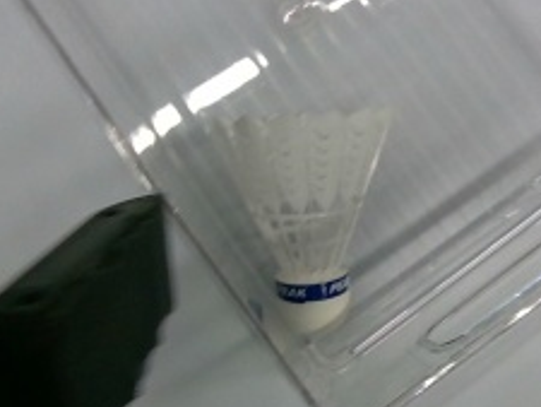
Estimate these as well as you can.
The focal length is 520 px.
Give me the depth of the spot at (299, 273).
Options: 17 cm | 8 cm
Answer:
17 cm
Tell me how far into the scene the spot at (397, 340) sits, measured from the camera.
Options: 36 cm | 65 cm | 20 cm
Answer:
20 cm
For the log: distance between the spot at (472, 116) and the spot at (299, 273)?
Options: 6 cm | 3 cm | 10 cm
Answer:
10 cm
